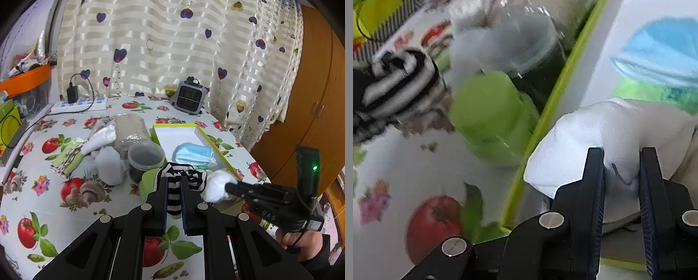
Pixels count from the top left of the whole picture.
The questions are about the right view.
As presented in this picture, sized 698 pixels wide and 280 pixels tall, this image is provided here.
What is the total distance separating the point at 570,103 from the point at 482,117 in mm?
72

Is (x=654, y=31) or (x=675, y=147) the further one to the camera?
(x=654, y=31)

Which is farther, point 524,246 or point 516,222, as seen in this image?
point 516,222

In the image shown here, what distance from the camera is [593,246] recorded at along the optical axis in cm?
7.8

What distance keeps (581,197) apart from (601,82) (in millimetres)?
179

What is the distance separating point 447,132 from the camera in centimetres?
31.8

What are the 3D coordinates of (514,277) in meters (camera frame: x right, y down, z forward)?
(-0.004, 0.031, 0.068)

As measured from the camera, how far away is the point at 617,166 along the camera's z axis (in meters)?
0.120

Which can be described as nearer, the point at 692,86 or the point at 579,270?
the point at 579,270

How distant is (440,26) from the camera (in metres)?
0.513

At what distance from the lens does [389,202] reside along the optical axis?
0.980 feet

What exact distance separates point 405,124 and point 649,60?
0.286 meters

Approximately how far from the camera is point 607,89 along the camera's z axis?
0.813 ft

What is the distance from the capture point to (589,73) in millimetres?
263

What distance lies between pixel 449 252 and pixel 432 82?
90 millimetres

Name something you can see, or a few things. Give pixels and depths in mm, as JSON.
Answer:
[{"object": "green-lidded jar", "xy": [493, 116], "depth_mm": 204}, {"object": "blue face mask", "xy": [682, 54], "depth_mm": 187}, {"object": "white sock", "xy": [589, 145], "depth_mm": 131}]

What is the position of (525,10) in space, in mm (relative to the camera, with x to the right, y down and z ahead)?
(-4, -114, 269)

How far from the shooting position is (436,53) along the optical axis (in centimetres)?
38.4
